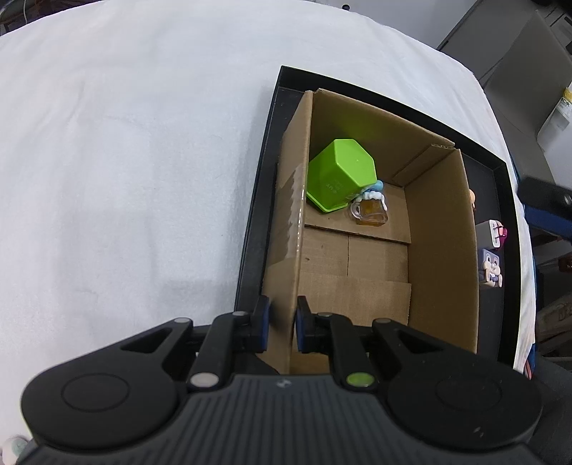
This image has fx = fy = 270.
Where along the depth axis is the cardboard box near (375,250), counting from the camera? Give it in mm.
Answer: 259 mm
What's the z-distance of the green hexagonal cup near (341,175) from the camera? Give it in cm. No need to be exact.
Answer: 21 cm
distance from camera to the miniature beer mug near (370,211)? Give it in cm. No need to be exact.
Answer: 24 cm
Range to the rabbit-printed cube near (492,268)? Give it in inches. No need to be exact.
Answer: 10 in
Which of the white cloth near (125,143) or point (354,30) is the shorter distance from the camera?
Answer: the white cloth near (125,143)
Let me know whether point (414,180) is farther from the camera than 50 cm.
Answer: no
